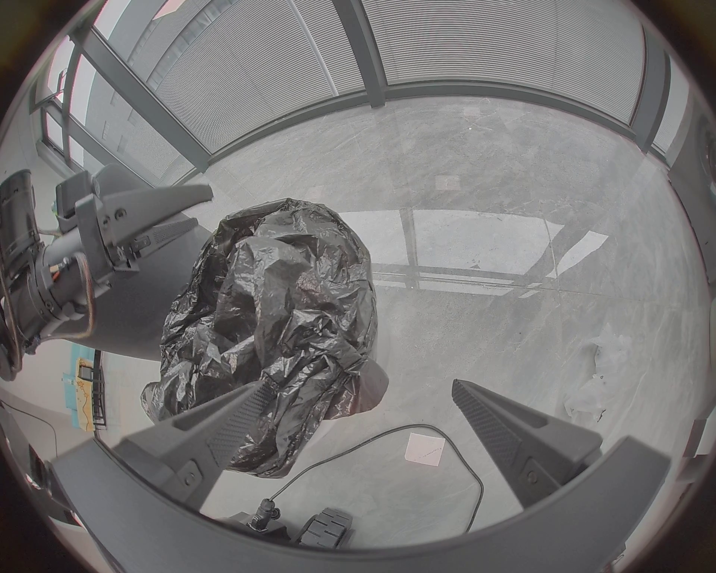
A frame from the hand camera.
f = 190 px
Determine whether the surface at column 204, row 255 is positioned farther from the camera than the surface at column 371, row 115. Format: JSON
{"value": false}
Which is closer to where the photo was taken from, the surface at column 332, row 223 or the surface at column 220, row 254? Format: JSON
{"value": "surface at column 332, row 223"}
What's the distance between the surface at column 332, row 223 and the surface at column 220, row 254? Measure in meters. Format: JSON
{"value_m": 0.138}
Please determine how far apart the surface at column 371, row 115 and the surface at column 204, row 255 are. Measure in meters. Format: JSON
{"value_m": 0.883}
